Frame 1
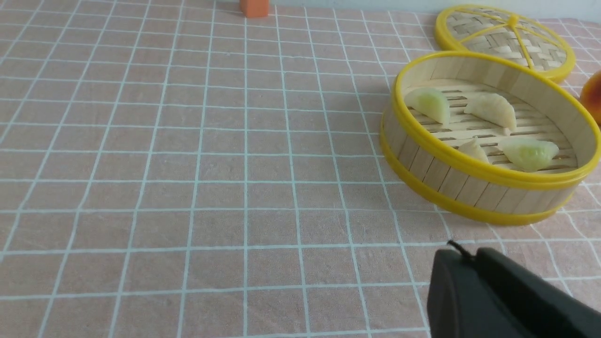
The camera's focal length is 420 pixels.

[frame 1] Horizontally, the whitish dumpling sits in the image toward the right.
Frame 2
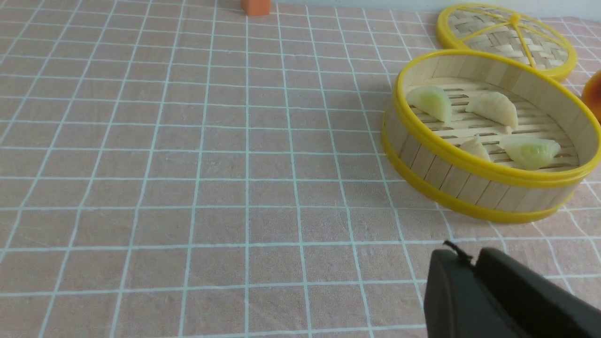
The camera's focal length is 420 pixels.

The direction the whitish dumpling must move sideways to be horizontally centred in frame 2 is left.
